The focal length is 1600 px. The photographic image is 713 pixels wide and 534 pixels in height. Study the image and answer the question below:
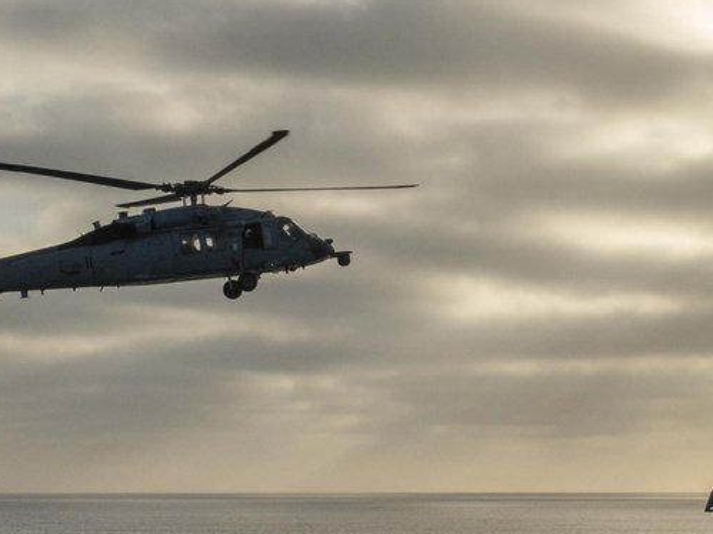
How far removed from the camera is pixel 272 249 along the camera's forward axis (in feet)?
148

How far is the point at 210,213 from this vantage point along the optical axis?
45.2 metres

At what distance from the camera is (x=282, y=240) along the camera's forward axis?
148ft

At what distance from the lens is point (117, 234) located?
4555cm

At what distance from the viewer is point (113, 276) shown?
45515 millimetres

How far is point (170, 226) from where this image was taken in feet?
149

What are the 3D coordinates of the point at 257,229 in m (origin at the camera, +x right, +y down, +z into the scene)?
(-2.76, -1.05, 45.06)

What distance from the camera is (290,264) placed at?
45.7 m

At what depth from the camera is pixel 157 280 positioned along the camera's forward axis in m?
45.9

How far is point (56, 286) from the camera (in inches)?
1804
